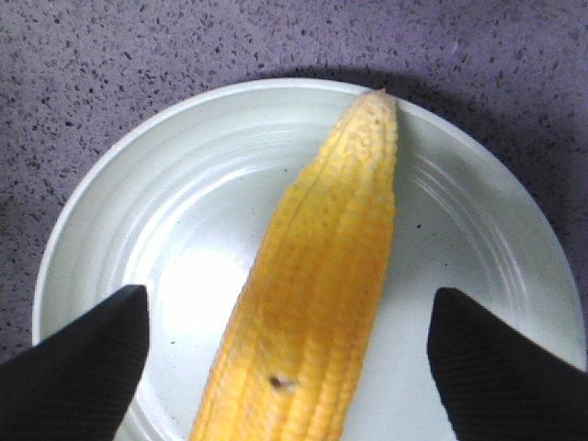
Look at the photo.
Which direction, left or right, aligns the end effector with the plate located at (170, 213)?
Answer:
Left, judging by the image.
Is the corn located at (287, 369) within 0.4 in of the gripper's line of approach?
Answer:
no
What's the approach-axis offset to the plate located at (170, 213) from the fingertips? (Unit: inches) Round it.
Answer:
Around 3 in to go.
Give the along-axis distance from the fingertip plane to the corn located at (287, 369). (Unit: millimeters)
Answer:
Roughly 9 mm.
